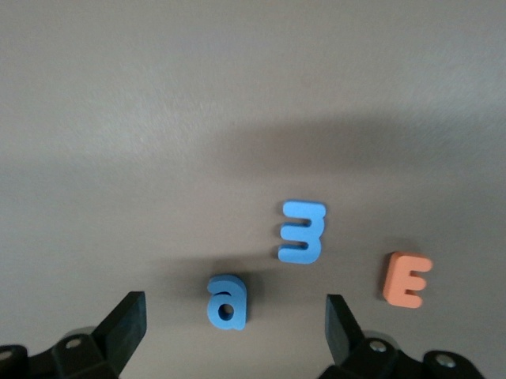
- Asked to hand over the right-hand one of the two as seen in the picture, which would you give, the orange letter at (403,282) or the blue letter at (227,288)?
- The orange letter
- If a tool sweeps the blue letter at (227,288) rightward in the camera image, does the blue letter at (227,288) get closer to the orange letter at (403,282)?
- Yes
